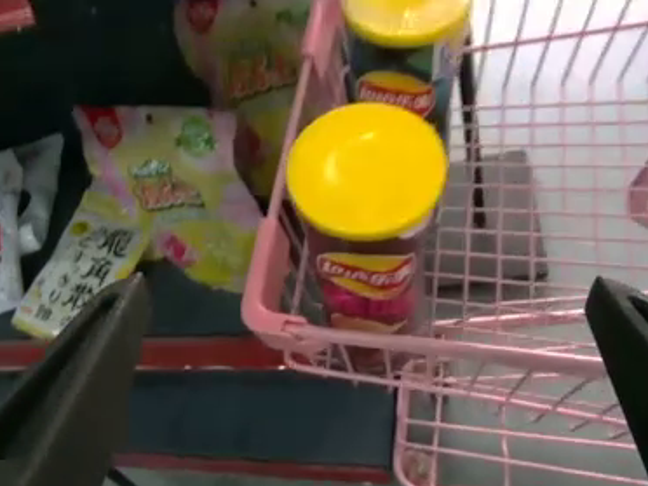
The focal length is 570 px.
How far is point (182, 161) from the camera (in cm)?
48.0
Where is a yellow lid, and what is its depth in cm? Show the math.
Position in the image: (368, 159)
Opposite edges: (288, 172), (446, 172)
Size in pixels = 446 - 288 = 158 px
Physical size ≈ 6.7 cm
Depth = focal length × physical size / size in pixels = 570 × 6.7 / 158 = 24.2 cm
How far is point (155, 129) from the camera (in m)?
0.482
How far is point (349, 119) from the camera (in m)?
0.255
